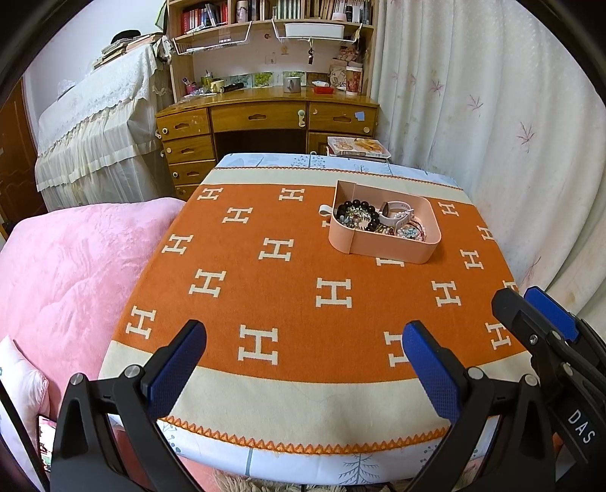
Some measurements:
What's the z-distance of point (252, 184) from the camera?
Close to 48 centimetres.
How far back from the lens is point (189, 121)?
Point (189, 121) sits about 98 centimetres away.
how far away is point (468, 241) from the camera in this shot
38 centimetres.
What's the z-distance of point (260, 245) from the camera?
Estimated at 36 centimetres.
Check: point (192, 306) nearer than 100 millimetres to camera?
No
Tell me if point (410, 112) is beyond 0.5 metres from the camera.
Yes
